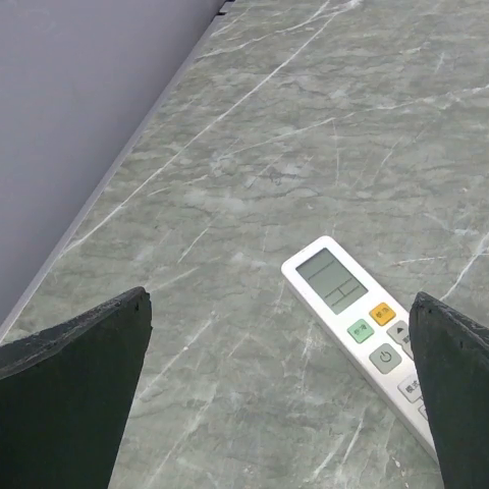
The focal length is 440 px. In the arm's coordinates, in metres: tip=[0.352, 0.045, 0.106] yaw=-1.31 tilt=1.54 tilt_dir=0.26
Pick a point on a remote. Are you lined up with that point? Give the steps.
Remote: at (363, 318)
Going straight down, the gripper lands at: (315, 393)
Gap right in the picture ≈ 0.027 m
Gap up in the picture ≈ 0.029 m
Picture right, in the arm's axes = (cos(yaw), sin(yaw)) = (cos(-1.31), sin(-1.31)) = (0.258, -0.966)
Picture up, in the arm's axes = (-sin(yaw), cos(yaw)) = (0.966, 0.258)
Move = gap right * picture right + gap up * picture up = 0.027 * (0.258, -0.966) + 0.029 * (0.966, 0.258) = (0.035, -0.019) m
New position = tip + move = (0.352, 0.045) + (0.035, -0.019) = (0.387, 0.026) m
Length of the move = sqrt(0.035^2 + (-0.019)^2) = 0.040 m
Lined up (within 0.02 m)? 0.040 >= 0.02, so no
